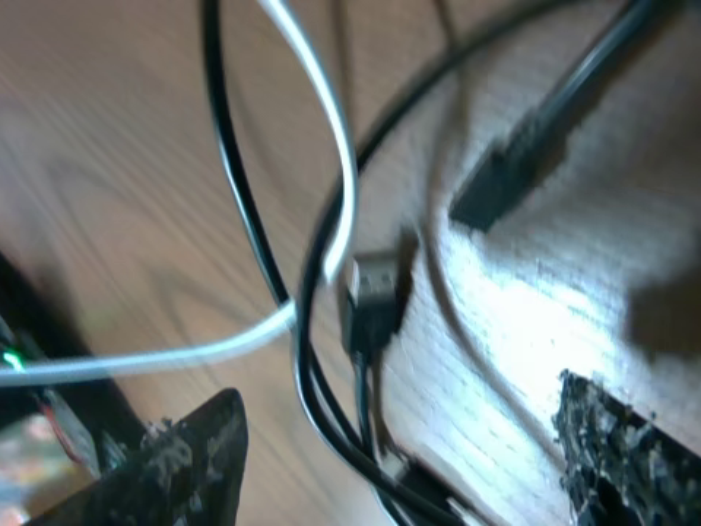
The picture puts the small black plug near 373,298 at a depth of 0.135 meters.
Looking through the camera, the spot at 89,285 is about 0.329 meters away.
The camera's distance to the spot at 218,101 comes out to 0.160 meters.
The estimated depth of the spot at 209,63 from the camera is 0.159 meters.
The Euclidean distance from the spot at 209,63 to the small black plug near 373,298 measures 0.095 meters.
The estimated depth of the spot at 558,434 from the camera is 0.118 meters.
